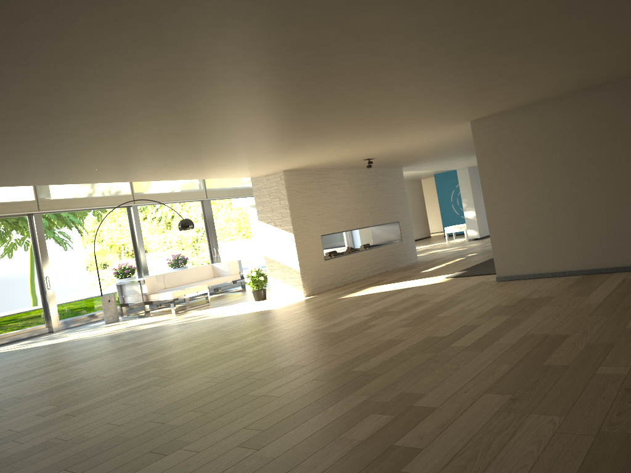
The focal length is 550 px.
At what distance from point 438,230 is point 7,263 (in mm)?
17367

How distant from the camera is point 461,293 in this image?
612 centimetres

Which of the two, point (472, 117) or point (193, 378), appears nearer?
point (193, 378)

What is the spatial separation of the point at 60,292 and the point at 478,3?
29.3 feet

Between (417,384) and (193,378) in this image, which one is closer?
(417,384)

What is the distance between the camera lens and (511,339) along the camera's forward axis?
3764mm

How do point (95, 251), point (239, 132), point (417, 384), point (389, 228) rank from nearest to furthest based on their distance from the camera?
point (417, 384), point (239, 132), point (95, 251), point (389, 228)

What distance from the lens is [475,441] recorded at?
7.38ft

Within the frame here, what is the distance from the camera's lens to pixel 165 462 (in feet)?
8.51

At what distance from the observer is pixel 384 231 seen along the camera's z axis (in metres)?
11.0

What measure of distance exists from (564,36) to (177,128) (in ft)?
9.41

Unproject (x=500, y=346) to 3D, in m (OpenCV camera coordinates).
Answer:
(1.23, 0.78, 3.64)

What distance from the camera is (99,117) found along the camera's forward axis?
11.9 feet

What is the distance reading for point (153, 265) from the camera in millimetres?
11039

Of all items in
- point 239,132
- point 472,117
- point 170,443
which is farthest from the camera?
point 472,117

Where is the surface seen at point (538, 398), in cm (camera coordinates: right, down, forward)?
(106, 80, 260)

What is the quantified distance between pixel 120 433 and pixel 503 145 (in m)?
5.07

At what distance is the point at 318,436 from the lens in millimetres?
2590

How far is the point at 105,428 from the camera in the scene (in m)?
3.30

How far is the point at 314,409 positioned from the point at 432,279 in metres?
5.06

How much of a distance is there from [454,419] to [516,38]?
2.37 meters

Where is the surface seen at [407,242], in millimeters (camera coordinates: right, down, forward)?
(1845, 258, 10945)
